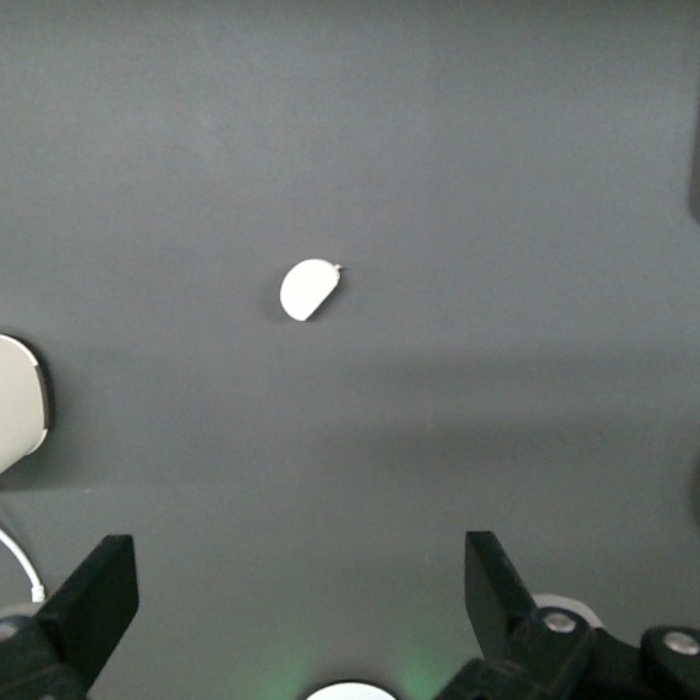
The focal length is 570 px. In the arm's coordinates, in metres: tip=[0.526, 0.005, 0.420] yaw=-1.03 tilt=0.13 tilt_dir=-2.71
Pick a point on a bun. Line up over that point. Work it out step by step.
Bun: pixel (306, 290)
Spot straight below the gripper: (334, 328)
Gap right in the picture ≈ -0.025 m
Gap up in the picture ≈ 0.043 m
Picture right, in the arm's axes = (cos(yaw), sin(yaw)) = (cos(-1.03), sin(-1.03)) = (0.515, -0.857)
Picture up, in the arm's axes = (-sin(yaw), cos(yaw)) = (0.857, 0.515)
Move = gap right * picture right + gap up * picture up = -0.025 * (0.515, -0.857) + 0.043 * (0.857, 0.515) = (0.024, 0.044) m
New position = tip + move = (0.526, 0.005) + (0.024, 0.044) = (0.550, 0.049) m
Distance to move = sqrt(0.024^2 + 0.044^2) = 0.050 m
Lined up already (within 0.02 m)? 0.050 >= 0.02, so no
